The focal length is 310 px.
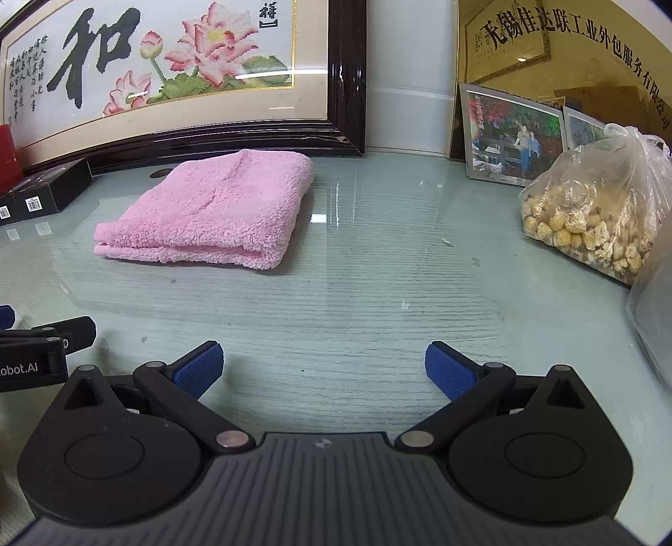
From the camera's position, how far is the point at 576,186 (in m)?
0.20

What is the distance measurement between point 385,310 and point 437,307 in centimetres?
3.4

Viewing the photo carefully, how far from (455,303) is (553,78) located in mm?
425

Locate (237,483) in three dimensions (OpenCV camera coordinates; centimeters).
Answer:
(-1.5, 3.5, 4.3)

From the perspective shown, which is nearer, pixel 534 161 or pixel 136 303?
pixel 136 303

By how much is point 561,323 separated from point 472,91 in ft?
1.07

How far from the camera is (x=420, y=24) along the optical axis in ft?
1.11

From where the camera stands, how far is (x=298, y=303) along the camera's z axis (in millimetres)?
191

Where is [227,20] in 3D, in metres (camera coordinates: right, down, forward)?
(-0.135, -0.344, 0.304)

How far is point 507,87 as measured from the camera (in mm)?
335

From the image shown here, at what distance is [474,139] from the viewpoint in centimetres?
34.7

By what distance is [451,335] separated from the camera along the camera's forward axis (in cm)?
17.2

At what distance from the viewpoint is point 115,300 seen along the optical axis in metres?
0.19

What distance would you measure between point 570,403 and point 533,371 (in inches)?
3.98

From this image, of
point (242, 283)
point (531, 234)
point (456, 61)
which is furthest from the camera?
point (456, 61)

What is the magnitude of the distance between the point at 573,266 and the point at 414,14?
1.333 ft

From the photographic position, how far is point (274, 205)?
0.717 feet

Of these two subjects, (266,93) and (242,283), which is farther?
(266,93)

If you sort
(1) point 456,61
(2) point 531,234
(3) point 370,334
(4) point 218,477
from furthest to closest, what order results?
(1) point 456,61, (2) point 531,234, (3) point 370,334, (4) point 218,477

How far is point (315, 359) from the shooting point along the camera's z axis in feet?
0.53

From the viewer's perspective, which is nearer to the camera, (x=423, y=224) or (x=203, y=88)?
(x=423, y=224)

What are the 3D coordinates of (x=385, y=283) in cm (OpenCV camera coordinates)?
(3.9, 0.6, 20.6)

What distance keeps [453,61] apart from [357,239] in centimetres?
34.8
